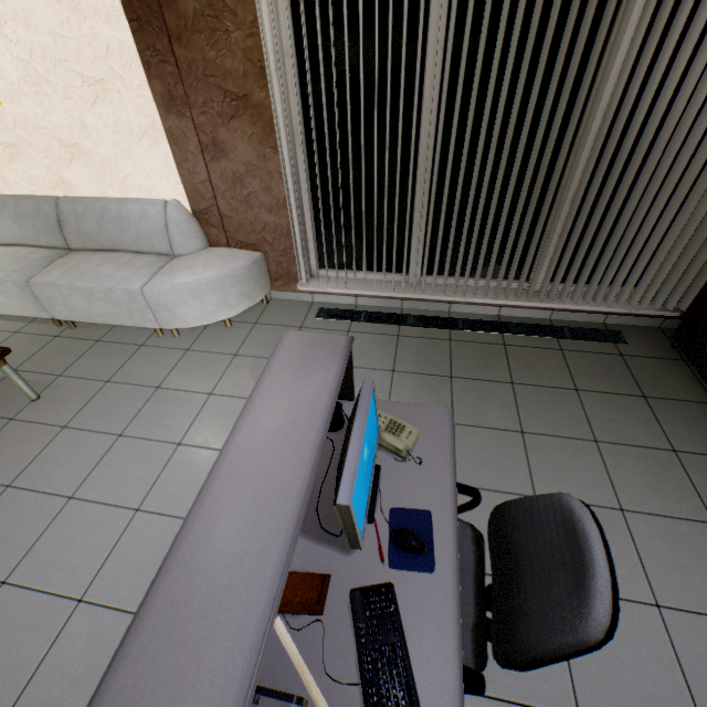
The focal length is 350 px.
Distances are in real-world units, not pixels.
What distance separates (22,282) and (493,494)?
4.51 m

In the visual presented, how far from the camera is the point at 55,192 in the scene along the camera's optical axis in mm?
3697

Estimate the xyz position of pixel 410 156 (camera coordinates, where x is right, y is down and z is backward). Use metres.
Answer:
(0.49, -1.70, -3.05)

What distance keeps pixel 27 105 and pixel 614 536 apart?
5635mm

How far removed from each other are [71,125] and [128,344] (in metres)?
2.03

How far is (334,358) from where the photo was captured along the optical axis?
151 cm

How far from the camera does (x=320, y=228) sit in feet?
11.9

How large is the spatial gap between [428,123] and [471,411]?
86.3 inches

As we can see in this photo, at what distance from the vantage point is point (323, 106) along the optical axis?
2.92 meters

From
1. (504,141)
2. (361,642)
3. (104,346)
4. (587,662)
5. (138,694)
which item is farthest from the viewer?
(104,346)

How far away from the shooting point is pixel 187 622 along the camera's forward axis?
2.77ft

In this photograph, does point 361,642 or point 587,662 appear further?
point 587,662

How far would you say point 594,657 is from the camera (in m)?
1.67

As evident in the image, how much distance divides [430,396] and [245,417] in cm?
191

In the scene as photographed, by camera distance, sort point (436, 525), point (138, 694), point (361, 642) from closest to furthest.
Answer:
point (138, 694)
point (361, 642)
point (436, 525)

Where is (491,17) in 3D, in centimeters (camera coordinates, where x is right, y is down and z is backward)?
(93, -229, -240)

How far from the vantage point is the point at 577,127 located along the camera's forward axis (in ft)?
8.90

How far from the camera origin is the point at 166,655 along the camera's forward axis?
80 centimetres

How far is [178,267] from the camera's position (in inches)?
132

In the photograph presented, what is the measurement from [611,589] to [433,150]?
3109 millimetres

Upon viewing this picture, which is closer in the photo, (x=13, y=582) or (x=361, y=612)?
(x=361, y=612)

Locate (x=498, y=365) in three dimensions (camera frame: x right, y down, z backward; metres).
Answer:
(1.29, 0.10, -3.15)

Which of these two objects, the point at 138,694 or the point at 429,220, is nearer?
the point at 138,694
